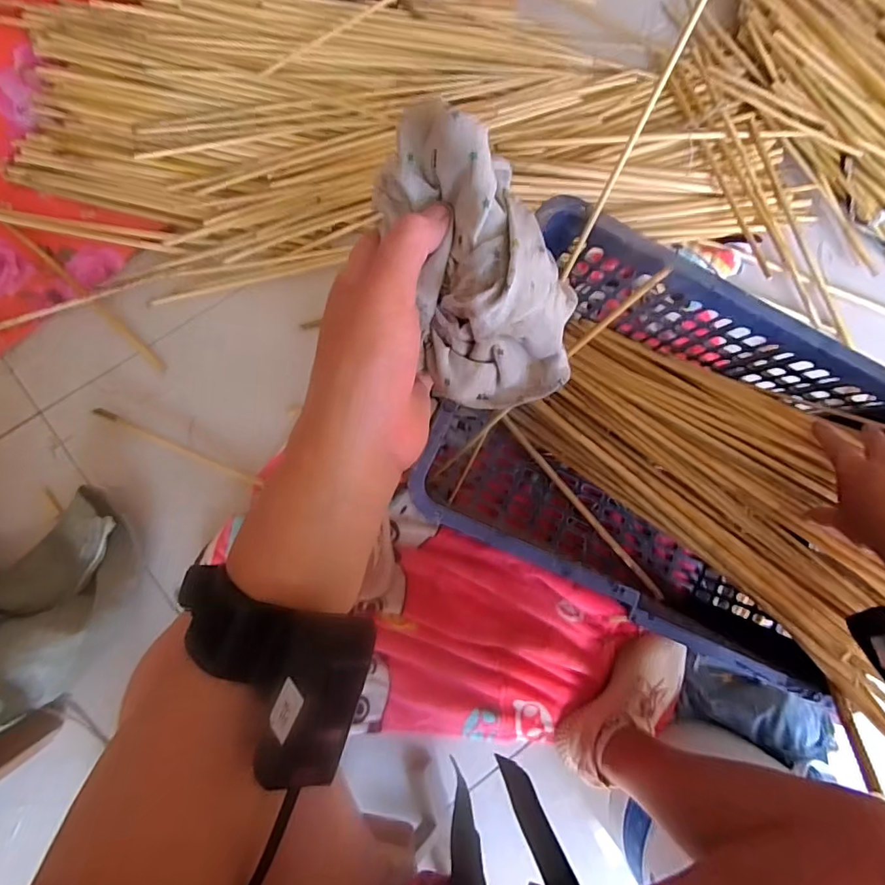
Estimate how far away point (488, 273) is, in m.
0.213
